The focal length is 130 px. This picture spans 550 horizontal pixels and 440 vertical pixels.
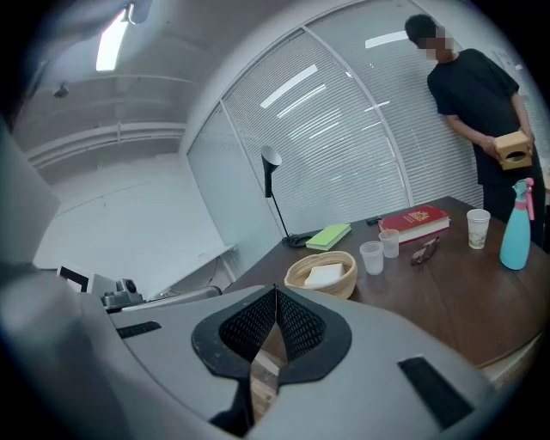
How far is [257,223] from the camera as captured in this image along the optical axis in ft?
4.500

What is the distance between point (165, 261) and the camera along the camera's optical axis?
51.66 inches

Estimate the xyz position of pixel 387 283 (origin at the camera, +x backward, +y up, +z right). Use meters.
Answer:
(-0.262, -0.165, 0.293)

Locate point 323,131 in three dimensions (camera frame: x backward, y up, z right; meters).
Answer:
(-0.760, 0.612, 0.324)

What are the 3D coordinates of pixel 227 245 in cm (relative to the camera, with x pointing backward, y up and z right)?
(-183.3, -36.1, -72.5)

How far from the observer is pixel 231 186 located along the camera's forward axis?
1398mm

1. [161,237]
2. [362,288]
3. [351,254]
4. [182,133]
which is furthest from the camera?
[182,133]

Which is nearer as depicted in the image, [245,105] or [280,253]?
[280,253]

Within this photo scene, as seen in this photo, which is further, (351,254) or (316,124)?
(316,124)

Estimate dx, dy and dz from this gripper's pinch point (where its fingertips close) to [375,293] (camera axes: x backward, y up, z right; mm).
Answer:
(-148, -130, 258)

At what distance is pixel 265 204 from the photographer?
1.233 m

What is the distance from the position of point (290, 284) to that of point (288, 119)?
1083 millimetres

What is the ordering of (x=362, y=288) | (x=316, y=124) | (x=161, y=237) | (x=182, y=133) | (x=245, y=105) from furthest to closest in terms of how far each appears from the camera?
(x=182, y=133), (x=161, y=237), (x=245, y=105), (x=316, y=124), (x=362, y=288)

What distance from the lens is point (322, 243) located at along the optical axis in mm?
613

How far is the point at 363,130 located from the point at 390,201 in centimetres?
49.0

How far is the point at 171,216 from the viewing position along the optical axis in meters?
1.484

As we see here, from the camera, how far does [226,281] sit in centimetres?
171.7

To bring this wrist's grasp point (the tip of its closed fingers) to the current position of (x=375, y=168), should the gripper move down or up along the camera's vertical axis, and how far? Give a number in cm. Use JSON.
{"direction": "up", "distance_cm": 39.0}

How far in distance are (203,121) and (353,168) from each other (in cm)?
174.7

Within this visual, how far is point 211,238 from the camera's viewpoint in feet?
5.839

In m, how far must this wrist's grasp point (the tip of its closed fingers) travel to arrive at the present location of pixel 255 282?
0.526

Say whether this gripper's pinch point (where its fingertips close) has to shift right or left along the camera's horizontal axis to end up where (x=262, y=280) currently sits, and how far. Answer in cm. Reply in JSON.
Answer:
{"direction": "left", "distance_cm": 5.6}

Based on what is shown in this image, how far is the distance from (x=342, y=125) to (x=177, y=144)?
2425 millimetres

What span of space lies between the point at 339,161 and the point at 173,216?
200.1cm

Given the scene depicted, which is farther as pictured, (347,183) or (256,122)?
(256,122)

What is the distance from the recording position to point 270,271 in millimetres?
628

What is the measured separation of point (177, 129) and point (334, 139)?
2.215 meters
